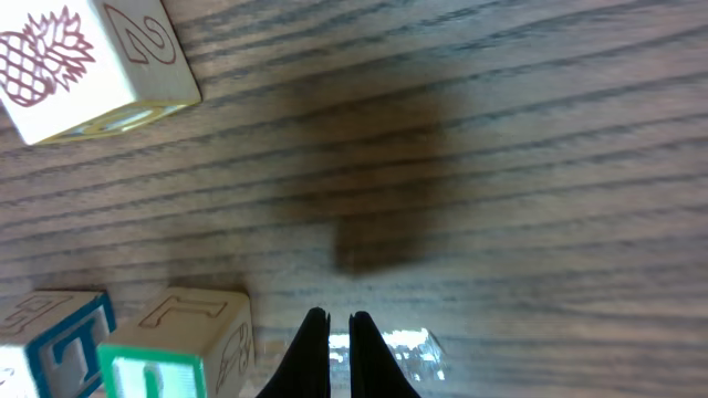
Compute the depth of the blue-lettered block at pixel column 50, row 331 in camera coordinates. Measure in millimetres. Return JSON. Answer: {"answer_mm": 104}
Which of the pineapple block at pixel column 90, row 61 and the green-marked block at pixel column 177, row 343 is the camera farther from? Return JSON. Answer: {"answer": "green-marked block"}
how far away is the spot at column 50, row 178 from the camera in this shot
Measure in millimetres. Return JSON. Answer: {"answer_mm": 115}
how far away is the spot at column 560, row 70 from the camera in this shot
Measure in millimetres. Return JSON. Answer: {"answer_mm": 90}
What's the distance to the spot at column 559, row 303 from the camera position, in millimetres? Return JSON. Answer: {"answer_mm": 106}
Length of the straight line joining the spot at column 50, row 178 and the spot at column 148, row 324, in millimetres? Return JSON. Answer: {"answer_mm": 60}
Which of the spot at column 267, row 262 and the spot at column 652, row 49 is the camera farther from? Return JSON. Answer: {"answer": "spot at column 267, row 262"}
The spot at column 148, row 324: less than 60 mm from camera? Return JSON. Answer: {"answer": false}
